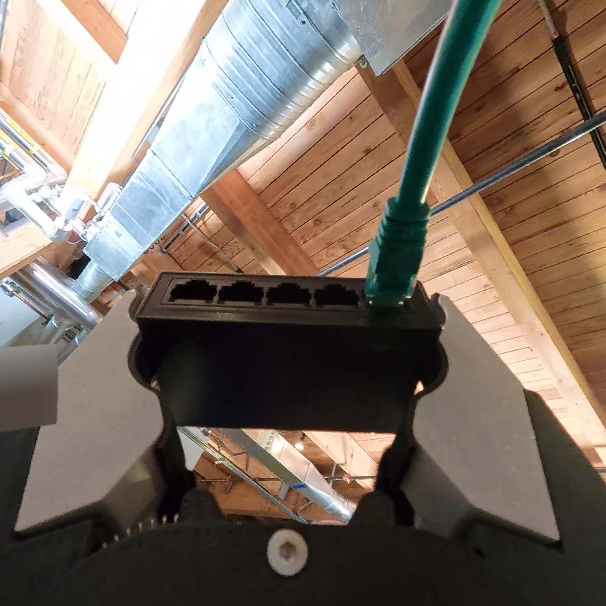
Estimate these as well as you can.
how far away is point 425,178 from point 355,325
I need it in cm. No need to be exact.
4 cm
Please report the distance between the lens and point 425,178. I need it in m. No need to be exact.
0.08 m
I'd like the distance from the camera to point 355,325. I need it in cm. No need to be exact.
10 cm
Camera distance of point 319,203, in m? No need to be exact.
2.56 m
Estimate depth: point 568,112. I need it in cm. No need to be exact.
185 cm
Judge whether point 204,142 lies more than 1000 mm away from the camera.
yep
